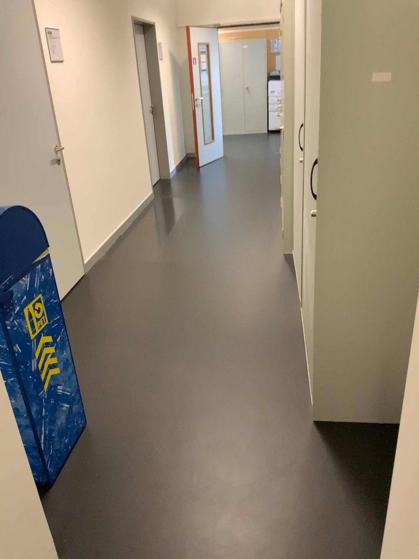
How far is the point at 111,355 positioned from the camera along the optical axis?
2.66 meters

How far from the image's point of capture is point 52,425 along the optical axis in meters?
1.83

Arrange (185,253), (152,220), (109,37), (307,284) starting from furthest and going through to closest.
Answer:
(152,220)
(109,37)
(185,253)
(307,284)

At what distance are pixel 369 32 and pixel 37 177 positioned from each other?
88.7 inches

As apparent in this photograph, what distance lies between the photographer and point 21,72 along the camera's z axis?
2.80 m

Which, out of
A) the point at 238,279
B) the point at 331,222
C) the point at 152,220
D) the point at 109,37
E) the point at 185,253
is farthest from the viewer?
the point at 152,220

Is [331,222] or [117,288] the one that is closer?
[331,222]

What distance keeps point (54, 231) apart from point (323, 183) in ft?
7.12

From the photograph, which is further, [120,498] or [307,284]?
[307,284]

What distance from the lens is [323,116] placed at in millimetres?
1563

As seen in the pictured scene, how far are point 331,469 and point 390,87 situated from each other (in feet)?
4.65

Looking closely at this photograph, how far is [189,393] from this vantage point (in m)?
2.33

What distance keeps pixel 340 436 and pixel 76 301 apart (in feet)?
6.93

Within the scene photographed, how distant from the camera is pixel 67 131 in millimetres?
3477

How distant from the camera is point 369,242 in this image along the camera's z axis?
1715 millimetres

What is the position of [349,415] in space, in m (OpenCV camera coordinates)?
(0.63, 0.63, 2.06)

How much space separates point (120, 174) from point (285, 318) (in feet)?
8.37

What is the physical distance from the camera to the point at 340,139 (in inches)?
62.4

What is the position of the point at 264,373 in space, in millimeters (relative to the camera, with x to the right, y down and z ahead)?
(293, 527, 2441)

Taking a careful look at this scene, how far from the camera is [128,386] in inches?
94.4

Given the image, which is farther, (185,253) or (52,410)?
(185,253)

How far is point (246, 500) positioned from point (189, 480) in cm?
24

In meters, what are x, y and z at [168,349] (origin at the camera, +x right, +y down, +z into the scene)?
(-0.24, 0.44, 2.70)
